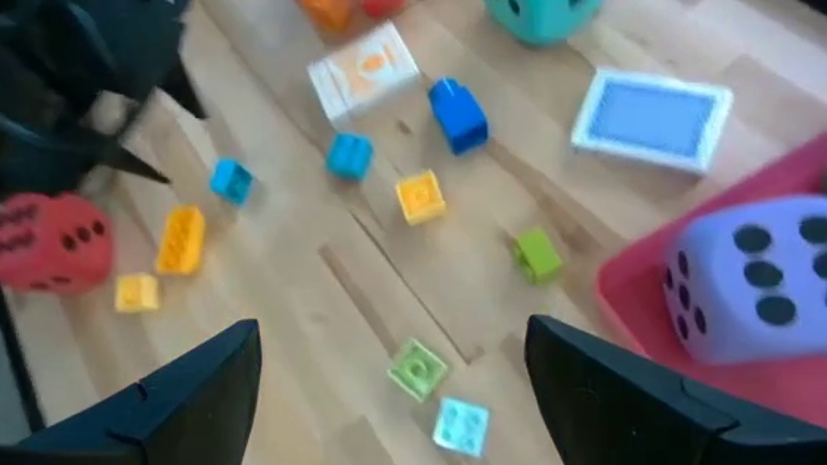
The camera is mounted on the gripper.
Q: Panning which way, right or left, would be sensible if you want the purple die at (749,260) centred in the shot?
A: right
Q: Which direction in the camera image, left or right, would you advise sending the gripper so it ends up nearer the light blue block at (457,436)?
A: right
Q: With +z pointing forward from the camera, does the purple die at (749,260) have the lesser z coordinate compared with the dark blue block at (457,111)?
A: yes
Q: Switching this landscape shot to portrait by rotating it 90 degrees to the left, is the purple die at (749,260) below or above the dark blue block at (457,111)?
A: above
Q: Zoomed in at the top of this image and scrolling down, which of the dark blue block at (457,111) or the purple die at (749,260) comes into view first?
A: the dark blue block
